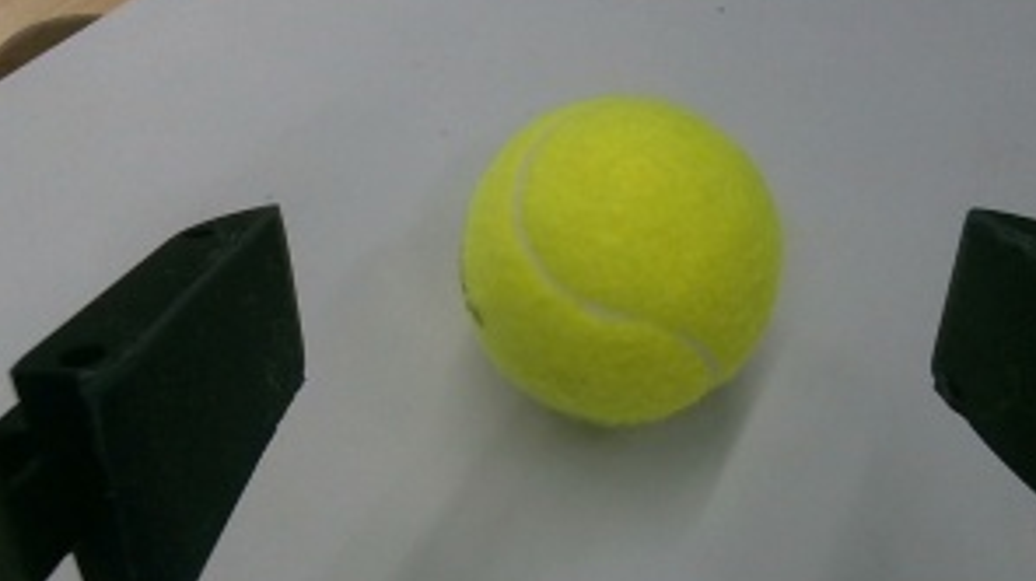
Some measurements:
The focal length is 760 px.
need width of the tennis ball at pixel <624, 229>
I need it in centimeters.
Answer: around 6.0 centimeters
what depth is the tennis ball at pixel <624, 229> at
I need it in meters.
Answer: around 0.131 meters
